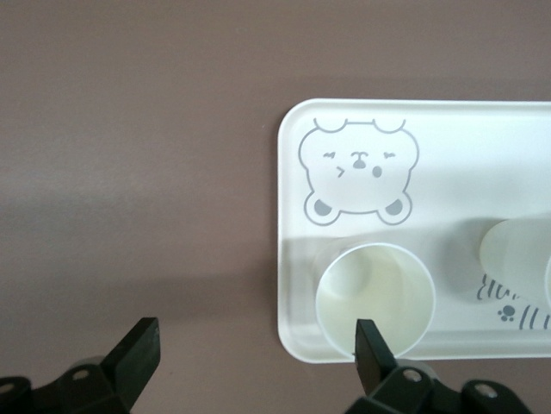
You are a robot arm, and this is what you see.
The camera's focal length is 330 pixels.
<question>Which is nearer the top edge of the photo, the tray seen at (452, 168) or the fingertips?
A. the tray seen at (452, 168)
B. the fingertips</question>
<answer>A</answer>
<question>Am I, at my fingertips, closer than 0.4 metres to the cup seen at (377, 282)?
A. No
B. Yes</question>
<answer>B</answer>
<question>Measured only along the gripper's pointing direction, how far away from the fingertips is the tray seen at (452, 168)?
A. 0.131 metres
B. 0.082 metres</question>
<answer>A</answer>
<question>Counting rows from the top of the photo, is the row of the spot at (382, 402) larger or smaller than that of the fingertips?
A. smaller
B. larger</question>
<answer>B</answer>
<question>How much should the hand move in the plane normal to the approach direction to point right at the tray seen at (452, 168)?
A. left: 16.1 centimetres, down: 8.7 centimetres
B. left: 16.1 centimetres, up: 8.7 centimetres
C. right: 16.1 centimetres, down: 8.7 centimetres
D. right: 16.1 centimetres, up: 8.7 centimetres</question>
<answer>D</answer>
